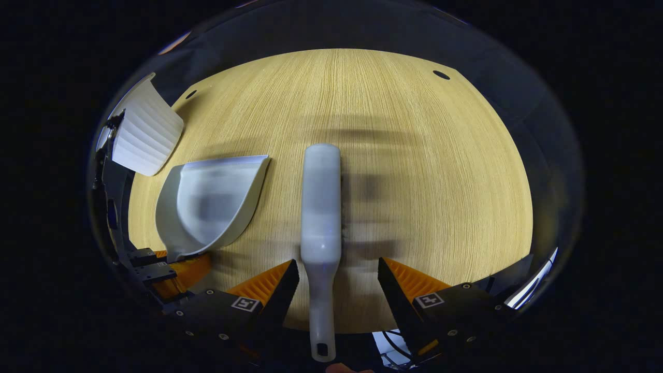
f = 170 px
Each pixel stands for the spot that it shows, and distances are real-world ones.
I'm wondering how far the spot at pixel (389,207) is from the spot at pixel (377,140). Reply in plain English.

About 98 millimeters, straight-line.

Which of the spot at pixel (318,285) and the spot at pixel (249,120) is at the greater distance from the camera? Reply in plain English.

It would be the spot at pixel (249,120).

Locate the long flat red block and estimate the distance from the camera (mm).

This photo doesn't show any long flat red block.

Measure how far the spot at pixel (212,104) and the desk located at (424,155) are from each other. Reply in plain English.

It's about 427 millimeters.

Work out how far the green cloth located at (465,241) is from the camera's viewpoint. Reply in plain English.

I can't tell, because I don't see any green cloth.

Any dustpan in view? (yes/no)

Yes.

